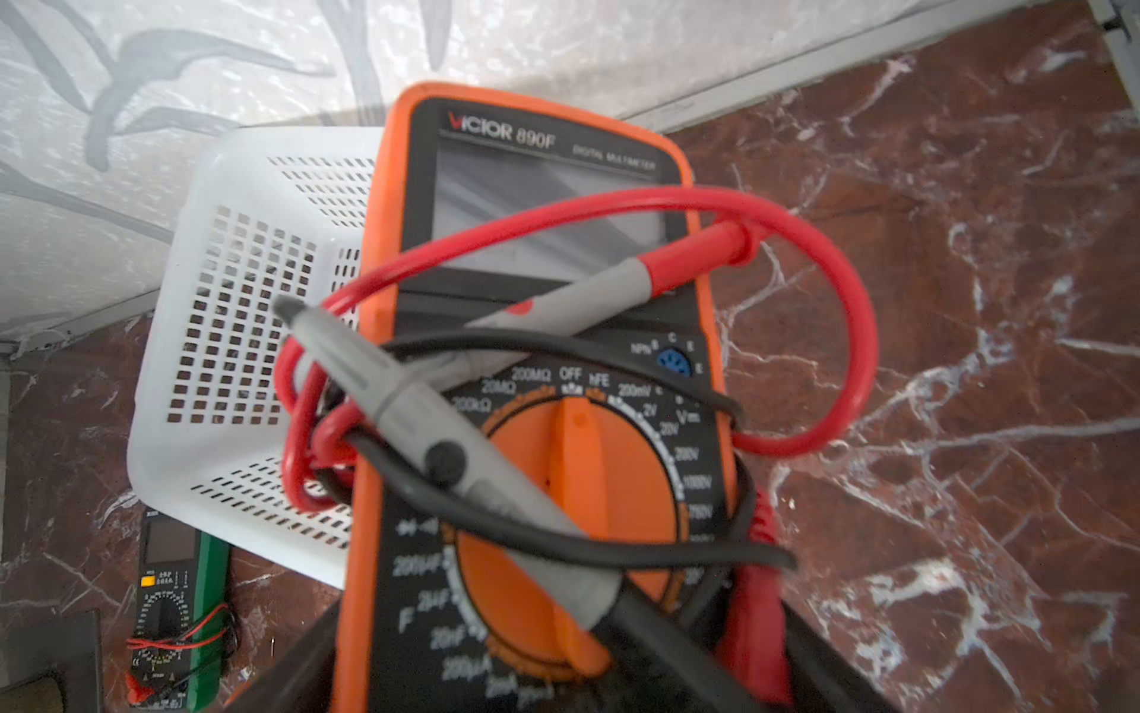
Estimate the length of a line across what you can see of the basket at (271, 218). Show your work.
Real size ≈ 27.7 cm
Edge pixels: (235, 545), (267, 127)
Apparent size = √((267 - 235)² + (545 - 127)²) = 419 px
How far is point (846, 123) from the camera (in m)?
0.293
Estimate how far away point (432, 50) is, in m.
0.275
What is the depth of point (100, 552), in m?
0.439
